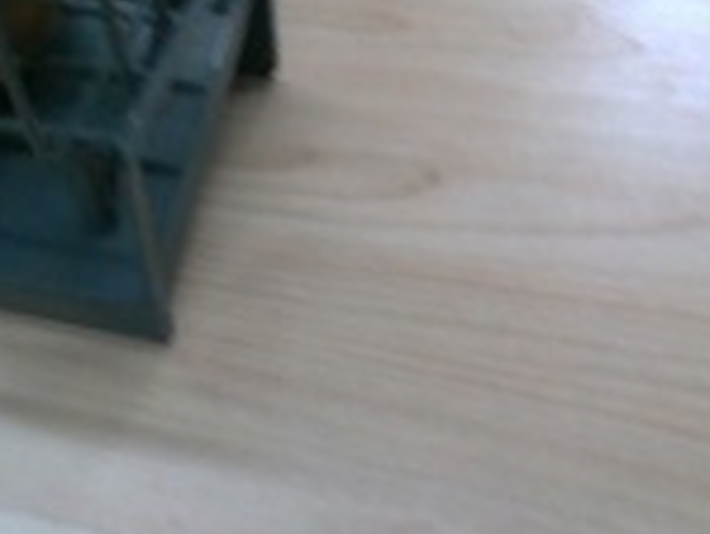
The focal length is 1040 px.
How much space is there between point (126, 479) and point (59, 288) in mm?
46

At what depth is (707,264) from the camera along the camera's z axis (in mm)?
246

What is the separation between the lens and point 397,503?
0.211m

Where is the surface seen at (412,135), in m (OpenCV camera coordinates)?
(0.015, -0.034, 0.276)

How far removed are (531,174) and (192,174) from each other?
0.086 metres

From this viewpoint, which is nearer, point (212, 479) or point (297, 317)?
point (212, 479)

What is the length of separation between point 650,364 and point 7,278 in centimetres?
14.6

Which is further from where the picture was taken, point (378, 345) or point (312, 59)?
point (312, 59)

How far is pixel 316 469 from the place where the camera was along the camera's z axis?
21.6 centimetres

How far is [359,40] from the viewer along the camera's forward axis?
30.1cm

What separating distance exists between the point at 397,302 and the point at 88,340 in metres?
0.072

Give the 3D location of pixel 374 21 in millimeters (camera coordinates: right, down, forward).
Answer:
(5, -72, 306)

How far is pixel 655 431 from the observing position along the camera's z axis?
219 mm

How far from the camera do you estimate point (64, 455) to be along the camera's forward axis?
0.220m

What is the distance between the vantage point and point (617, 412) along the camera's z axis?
22.2 centimetres

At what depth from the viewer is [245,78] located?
0.292 metres

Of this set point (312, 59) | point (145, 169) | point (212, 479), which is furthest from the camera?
point (312, 59)

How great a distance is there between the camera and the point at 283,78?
292 mm

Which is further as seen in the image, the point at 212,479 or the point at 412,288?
the point at 412,288

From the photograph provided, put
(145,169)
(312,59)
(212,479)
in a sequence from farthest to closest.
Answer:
(312,59) → (145,169) → (212,479)

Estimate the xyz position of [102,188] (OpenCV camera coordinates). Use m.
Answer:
(-0.056, -0.017, 0.227)

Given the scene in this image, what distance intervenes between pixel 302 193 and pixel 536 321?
2.70 inches

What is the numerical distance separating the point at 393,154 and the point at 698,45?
0.095 m
